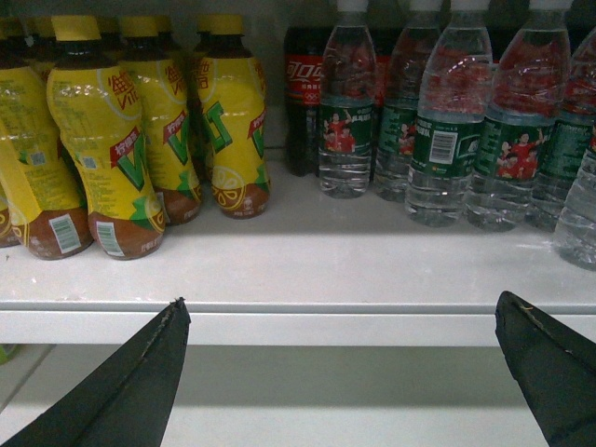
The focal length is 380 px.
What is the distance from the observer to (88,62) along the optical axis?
278mm

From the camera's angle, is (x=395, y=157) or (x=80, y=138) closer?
(x=80, y=138)

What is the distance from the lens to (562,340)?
0.256 feet

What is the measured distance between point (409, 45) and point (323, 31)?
0.108 meters

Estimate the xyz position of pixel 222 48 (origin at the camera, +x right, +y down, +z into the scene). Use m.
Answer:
(-0.079, -0.175, 0.351)

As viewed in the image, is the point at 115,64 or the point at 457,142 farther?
the point at 457,142

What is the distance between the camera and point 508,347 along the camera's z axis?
94mm

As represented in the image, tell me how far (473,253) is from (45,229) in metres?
0.405

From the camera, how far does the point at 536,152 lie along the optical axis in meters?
0.353

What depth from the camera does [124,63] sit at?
0.329 metres

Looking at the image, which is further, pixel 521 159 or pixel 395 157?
pixel 395 157

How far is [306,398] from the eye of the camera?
20.50 inches

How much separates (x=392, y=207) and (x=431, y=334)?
0.187 meters

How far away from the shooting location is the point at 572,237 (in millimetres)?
349

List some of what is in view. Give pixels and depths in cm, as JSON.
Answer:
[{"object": "dark cola bottle", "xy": [304, 94], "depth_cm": 46.5}]

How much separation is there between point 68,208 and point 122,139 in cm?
9.7

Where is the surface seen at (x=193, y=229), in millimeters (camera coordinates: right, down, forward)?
(-123, -4, 408)

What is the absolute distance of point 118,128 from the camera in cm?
29.6
